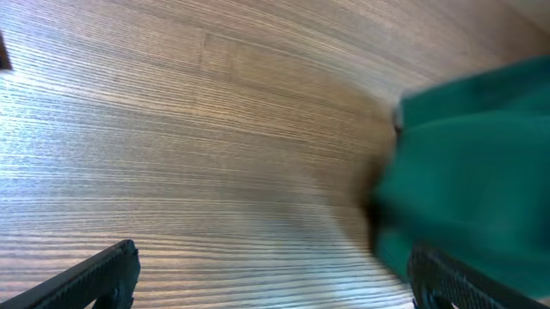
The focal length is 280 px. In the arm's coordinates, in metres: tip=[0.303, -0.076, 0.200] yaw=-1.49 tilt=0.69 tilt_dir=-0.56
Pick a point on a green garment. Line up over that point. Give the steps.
Green garment: at (462, 189)
Going straight down, the gripper lands at: (182, 201)
Gap right in the picture ≈ 0.229 m
Gap up in the picture ≈ 0.018 m
Picture right, in the arm's axes = (cos(yaw), sin(yaw)) = (cos(-1.49), sin(-1.49)) = (0.081, -0.997)
Picture up, in the arm's axes = (-sin(yaw), cos(yaw)) = (0.997, 0.081)
Move = gap right × picture right + gap up × picture up = 0.229 × (0.081, -0.997) + 0.018 × (0.997, 0.081) = (0.036, -0.227) m
New position = tip + move = (0.303, -0.076) + (0.036, -0.227) = (0.339, -0.303) m
Distance to move = √(0.036² + (-0.227)²) = 0.230 m
Lined up before the move (within 0.02 m)? 0.230 ≥ 0.02, so no
